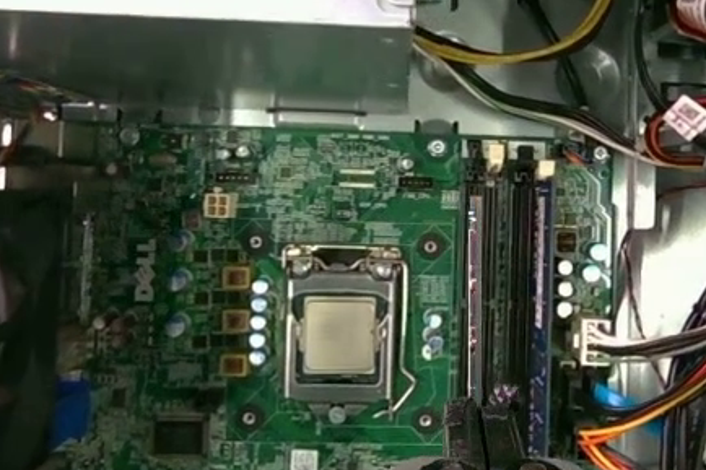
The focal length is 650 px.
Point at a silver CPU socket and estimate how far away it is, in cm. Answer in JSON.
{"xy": [347, 291], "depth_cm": 27.4}
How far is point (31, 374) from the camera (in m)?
0.216
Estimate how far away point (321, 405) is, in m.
0.274
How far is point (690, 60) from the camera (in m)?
0.299
